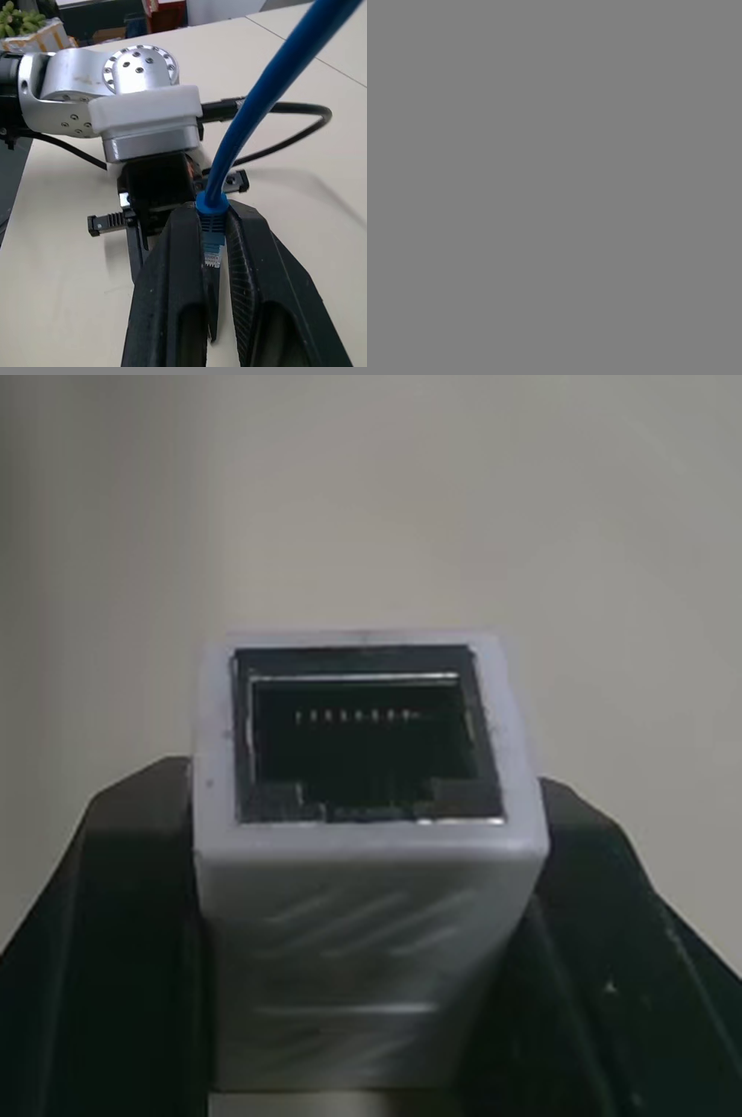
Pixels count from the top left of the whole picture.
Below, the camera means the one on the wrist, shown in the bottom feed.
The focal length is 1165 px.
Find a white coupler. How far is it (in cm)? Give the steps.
Position in the image: (364, 834)
Edges: (194, 860), (543, 860)
Size in pixels = 543 − 194 = 349 px
True size ≈ 2.1 cm
Depth = focal length × true size / size in pixels = 1165 × 2.1 / 349 = 7.0 cm
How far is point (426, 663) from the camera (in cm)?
7.8
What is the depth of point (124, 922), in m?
0.07
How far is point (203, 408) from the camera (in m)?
0.14
